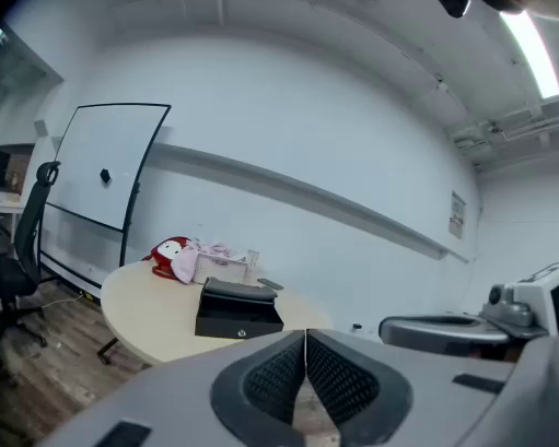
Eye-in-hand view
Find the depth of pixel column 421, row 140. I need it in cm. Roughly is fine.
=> 134
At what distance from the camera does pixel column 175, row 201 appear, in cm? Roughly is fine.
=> 120
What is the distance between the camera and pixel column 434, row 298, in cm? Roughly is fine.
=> 133
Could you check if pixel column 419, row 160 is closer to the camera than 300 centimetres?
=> Yes
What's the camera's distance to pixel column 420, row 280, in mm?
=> 1317
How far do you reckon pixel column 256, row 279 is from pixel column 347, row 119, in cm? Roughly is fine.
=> 145
